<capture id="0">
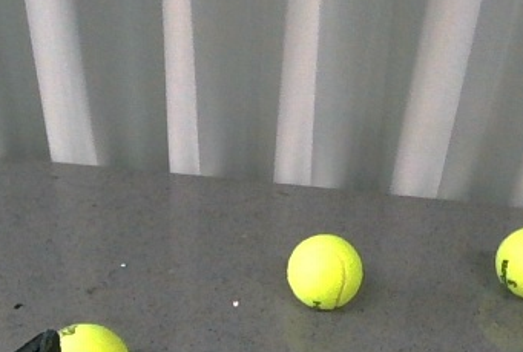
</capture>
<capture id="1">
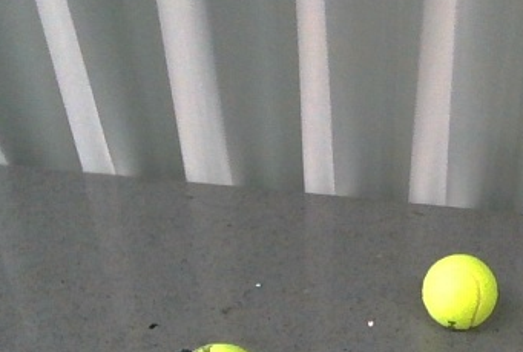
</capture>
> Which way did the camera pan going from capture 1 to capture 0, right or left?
Right
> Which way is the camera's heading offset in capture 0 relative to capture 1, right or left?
Right
